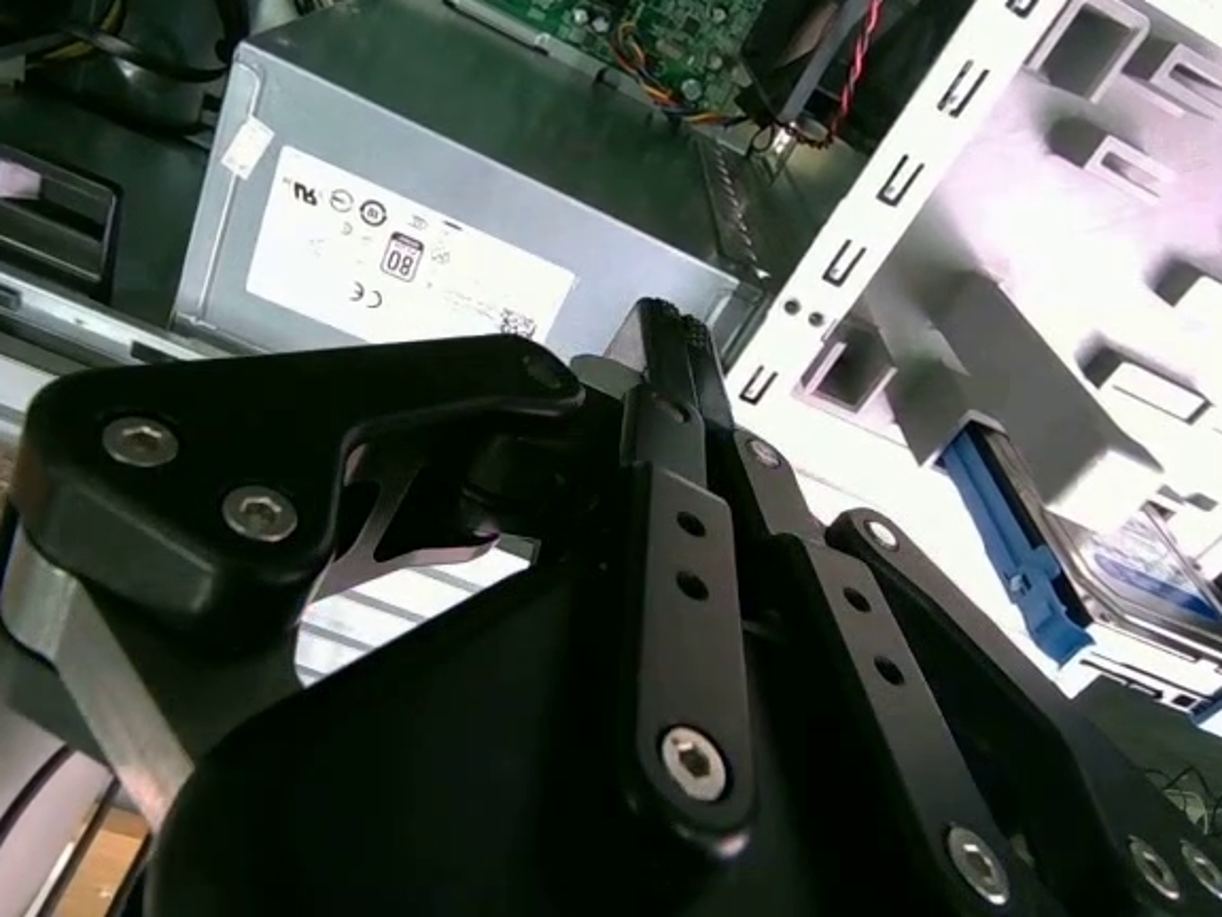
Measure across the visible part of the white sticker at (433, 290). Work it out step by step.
Actual size ≈ 7.7 cm
Opposite edges: (264, 216), (544, 339)
Size in pixels = √((544 - 264)² + (339 - 216)²) = 306 px
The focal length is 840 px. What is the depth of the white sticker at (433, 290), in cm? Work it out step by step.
Depth = focal length · actual size / size in pixels = 840 · 7.7 / 306 = 21.1 cm
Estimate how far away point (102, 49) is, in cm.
32.1
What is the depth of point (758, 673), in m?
0.088
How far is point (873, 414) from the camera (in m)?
0.416
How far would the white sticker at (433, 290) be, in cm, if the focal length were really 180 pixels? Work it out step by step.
Depth = focal length · actual size / size in pixels = 180 · 7.7 / 306 = 4.5 cm
